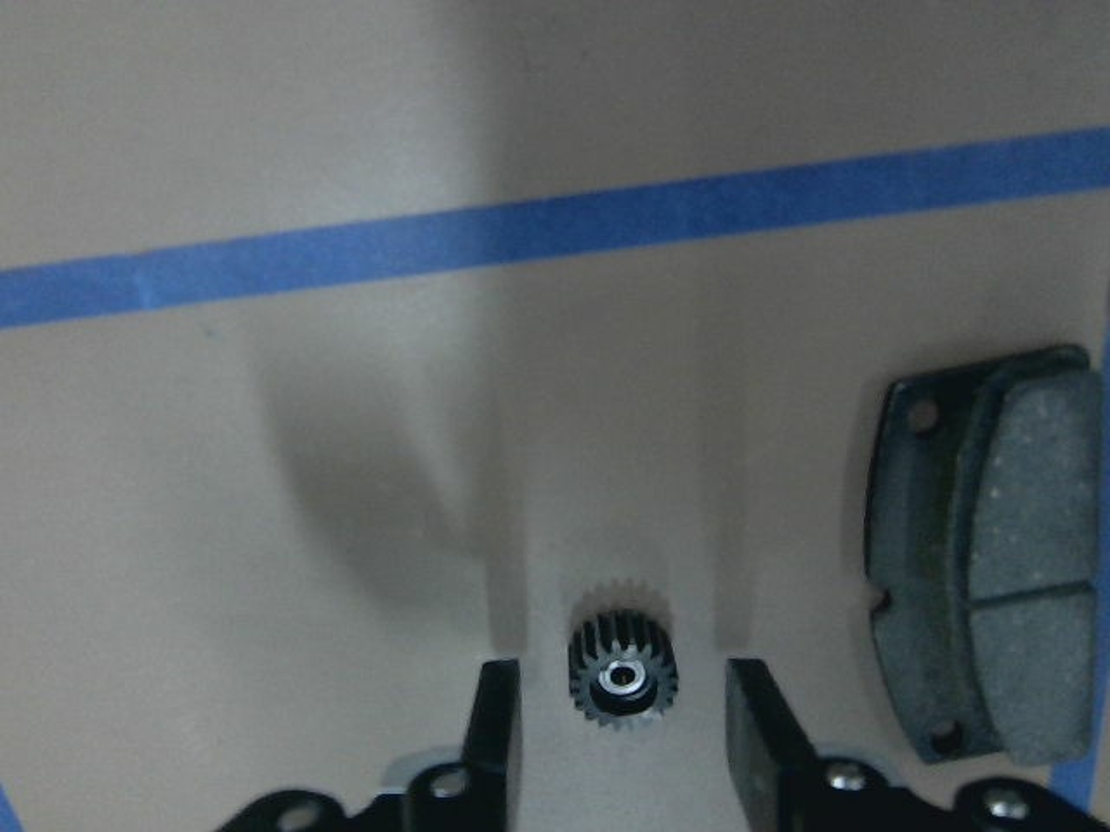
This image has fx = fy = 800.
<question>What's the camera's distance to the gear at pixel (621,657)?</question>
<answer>0.156 m</answer>
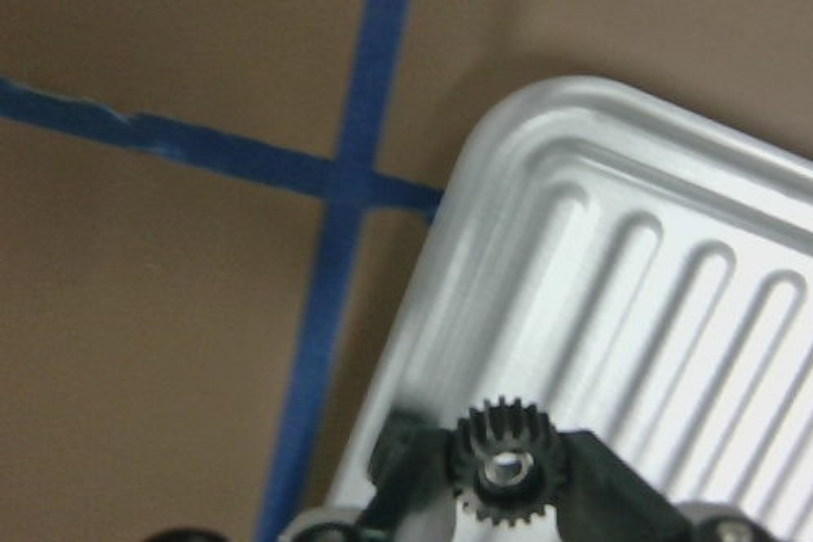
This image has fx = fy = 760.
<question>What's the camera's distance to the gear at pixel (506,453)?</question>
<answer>0.151 m</answer>
